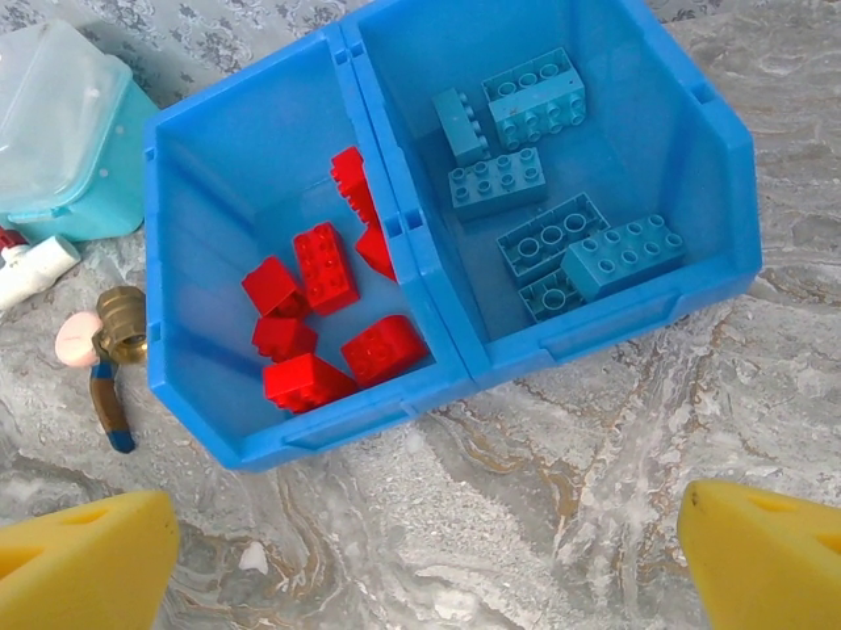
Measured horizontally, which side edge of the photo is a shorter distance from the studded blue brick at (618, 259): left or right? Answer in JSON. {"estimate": "right"}
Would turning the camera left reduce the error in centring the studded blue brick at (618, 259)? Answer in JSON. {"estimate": "no"}
